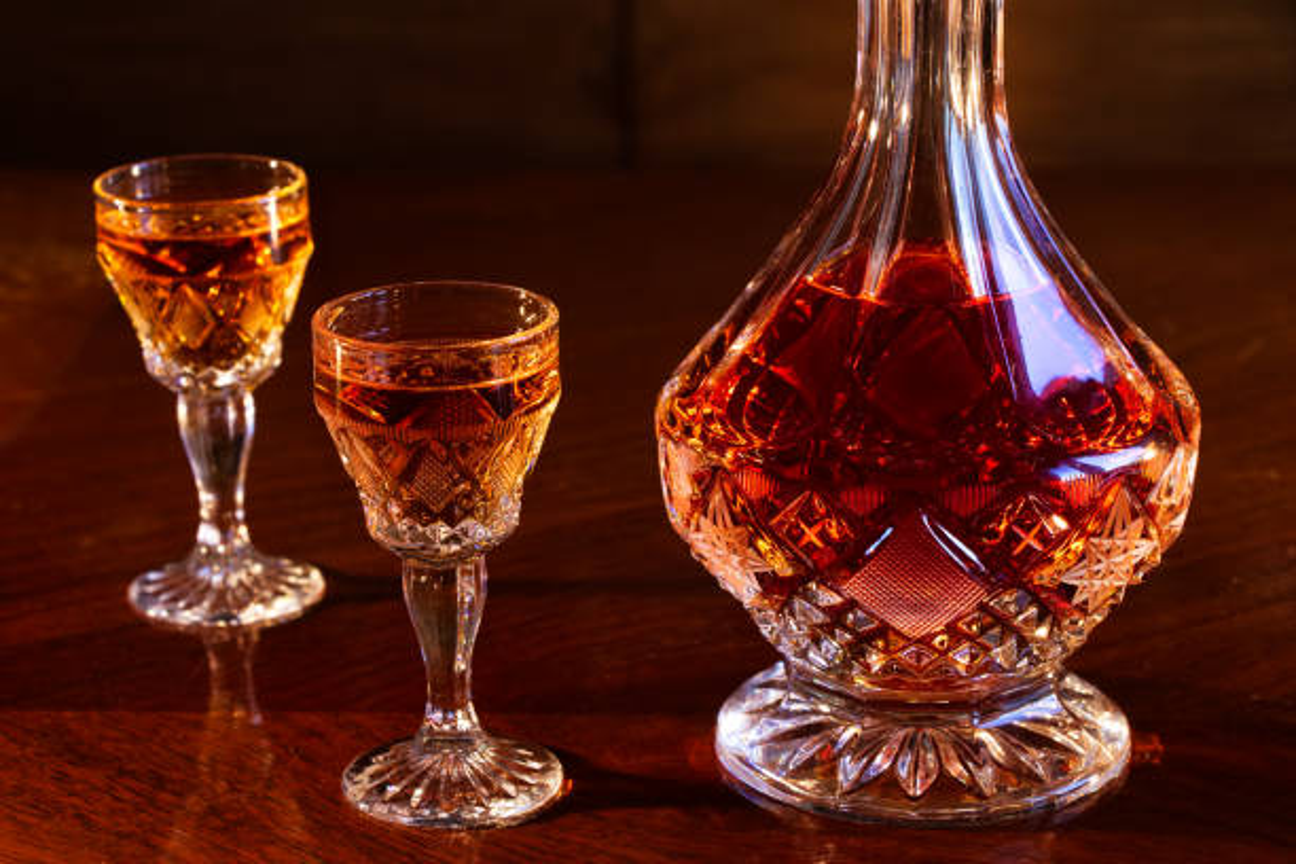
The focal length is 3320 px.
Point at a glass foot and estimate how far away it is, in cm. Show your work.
Pixel: (924, 752)
Edge pixels: (716, 748), (1127, 757)
Span in the image = √((1127 - 716)² + (757 - 748)²) = 411 px
Actual span ≈ 8.4 cm
Distance = focal length × actual span / span in the image = 3320 × 8.4 / 411 = 67.9 cm
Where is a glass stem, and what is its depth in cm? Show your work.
Pixel: (445, 640)
Edge pixels: (443, 564), (450, 738)
Span in the image = √((450 - 443)² + (738 - 564)²) = 174 px
Actual span ≈ 3.6 cm
Distance = focal length × actual span / span in the image = 3320 × 3.6 / 174 = 68.7 cm
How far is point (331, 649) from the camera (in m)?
0.755
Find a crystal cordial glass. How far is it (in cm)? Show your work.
Pixel: (441, 515)
Edge pixels: (433, 282), (454, 824)
Span in the image = √((454 - 433)² + (824 - 282)²) = 542 px
Actual span ≈ 11.0 cm
Distance = focal length × actual span / span in the image = 3320 × 11.0 / 542 = 67.4 cm
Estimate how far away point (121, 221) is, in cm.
77.3
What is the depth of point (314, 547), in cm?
82.0
